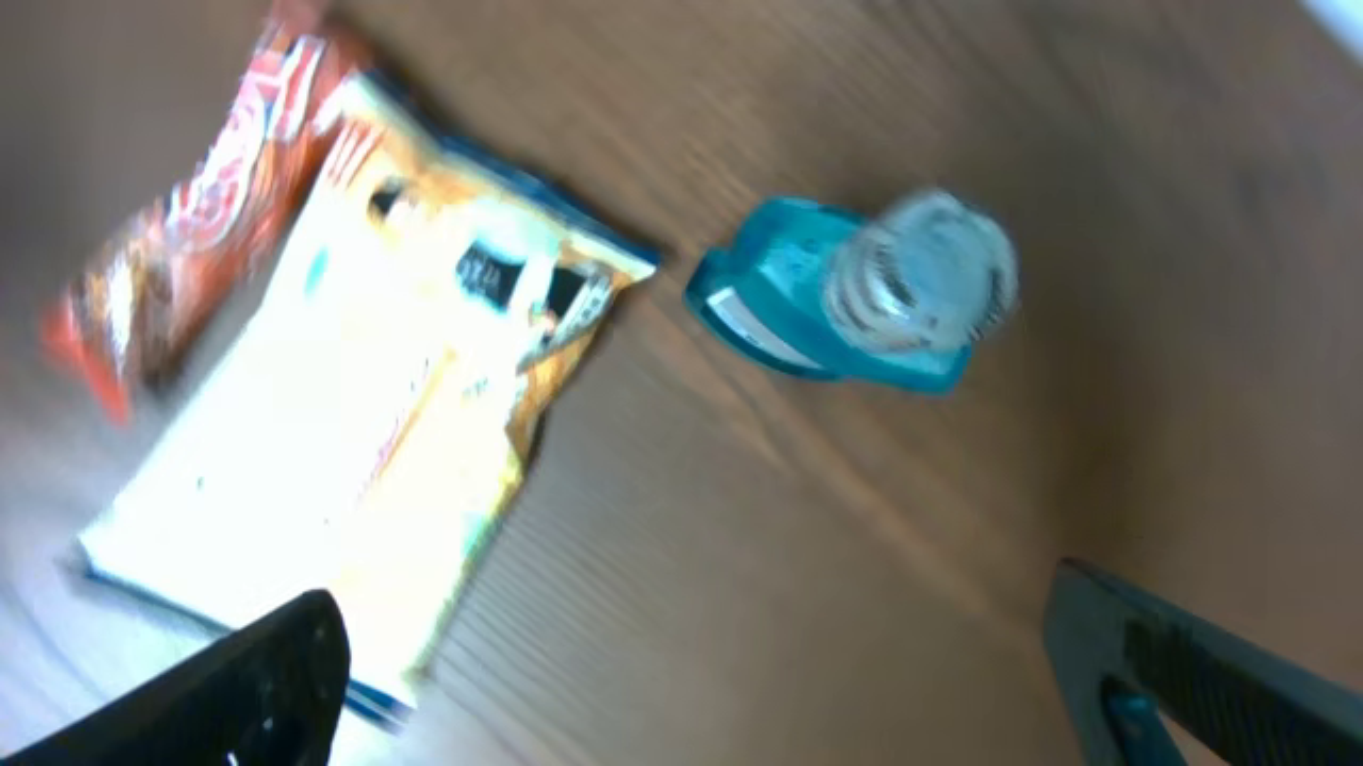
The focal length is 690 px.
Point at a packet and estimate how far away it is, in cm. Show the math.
Pixel: (333, 469)
Endpoints: (243, 331), (517, 486)
Span in the image = √((517 − 243)² + (486 − 331)²) = 315 px
Real span ≈ 12.4 cm
Distance = focal length × real span ÷ span in the image = 690 × 12.4 ÷ 315 = 27.2 cm
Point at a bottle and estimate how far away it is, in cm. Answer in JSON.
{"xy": [840, 296], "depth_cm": 16.1}
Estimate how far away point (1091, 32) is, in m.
0.33
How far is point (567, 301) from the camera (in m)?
0.27
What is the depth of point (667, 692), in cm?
31.4
